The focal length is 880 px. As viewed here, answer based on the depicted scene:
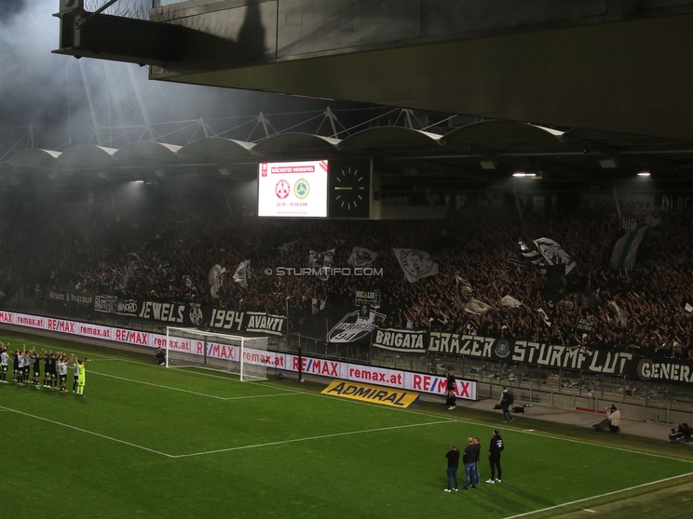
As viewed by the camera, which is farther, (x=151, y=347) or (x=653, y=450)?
(x=151, y=347)

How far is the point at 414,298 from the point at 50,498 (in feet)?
80.2

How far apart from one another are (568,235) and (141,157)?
73.4 feet

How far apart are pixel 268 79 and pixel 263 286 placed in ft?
132

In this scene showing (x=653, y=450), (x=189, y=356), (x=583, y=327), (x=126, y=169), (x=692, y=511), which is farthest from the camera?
(x=126, y=169)

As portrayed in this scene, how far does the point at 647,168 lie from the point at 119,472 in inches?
879

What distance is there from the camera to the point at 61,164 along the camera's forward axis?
2028 inches

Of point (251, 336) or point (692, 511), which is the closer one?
point (692, 511)

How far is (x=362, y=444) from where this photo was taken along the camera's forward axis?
2760 centimetres

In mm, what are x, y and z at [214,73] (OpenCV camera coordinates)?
(-1321, -1861, 8802)

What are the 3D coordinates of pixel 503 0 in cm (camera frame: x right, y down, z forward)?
(112, -186, 636)

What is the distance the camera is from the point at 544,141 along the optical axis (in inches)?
1222

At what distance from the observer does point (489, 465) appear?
24.7 meters

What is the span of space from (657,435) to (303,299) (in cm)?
2123

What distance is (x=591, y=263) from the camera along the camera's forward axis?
125 ft

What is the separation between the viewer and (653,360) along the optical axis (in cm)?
3206

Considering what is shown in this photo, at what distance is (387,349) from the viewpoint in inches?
1579

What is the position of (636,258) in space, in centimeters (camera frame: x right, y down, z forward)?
(1223, -6, 3738)

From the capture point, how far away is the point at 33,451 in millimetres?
24948

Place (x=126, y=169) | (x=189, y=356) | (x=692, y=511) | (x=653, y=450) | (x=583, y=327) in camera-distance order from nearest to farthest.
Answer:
(x=692, y=511), (x=653, y=450), (x=583, y=327), (x=189, y=356), (x=126, y=169)

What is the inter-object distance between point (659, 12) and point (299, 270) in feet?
141

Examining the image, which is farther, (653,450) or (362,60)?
(653,450)

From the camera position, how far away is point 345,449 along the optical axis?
2674cm
